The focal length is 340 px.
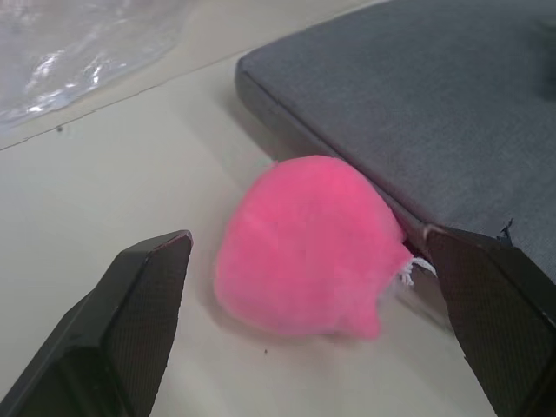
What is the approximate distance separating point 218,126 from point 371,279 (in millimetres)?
160

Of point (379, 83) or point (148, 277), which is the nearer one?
point (148, 277)

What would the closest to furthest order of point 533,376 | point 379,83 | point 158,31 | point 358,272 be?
point 533,376 → point 358,272 → point 379,83 → point 158,31

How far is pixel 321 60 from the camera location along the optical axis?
0.219 meters

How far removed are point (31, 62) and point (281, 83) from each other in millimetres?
185

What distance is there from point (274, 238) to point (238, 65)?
14.7 centimetres

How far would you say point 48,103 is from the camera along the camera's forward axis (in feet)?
0.780

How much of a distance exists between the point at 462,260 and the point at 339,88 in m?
0.146

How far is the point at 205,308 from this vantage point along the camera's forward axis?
15.5 cm

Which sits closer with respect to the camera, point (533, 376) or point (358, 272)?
point (533, 376)

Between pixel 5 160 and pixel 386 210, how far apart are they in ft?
0.775

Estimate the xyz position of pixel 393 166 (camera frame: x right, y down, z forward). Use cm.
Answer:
(5.6, -2.0, 16.5)

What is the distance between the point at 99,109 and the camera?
0.816ft

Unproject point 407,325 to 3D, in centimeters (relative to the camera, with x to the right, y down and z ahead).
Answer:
(6.1, 5.5, 16.0)

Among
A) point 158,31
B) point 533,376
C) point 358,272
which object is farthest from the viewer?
point 158,31

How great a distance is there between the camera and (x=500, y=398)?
0.069 metres

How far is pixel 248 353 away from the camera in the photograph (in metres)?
0.153

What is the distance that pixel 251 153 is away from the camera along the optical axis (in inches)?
9.06

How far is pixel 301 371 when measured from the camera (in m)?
0.152

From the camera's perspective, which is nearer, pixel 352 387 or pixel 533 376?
pixel 533 376

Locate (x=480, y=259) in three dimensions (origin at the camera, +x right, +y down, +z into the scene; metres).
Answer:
(0.045, 0.011, 0.074)

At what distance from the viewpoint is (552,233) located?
0.486 feet

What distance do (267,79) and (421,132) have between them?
10.1 cm
